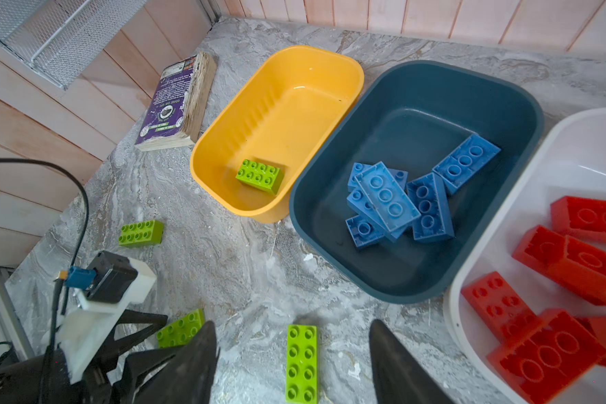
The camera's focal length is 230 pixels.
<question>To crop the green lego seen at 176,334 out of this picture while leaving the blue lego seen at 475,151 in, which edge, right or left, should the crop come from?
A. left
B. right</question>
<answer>A</answer>
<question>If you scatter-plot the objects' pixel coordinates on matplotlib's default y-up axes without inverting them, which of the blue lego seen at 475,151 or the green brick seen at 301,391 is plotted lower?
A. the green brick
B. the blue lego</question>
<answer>B</answer>
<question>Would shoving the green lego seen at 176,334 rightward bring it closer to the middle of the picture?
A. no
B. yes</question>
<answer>B</answer>
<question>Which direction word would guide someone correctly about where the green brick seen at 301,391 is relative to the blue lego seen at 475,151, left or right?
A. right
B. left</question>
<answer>B</answer>
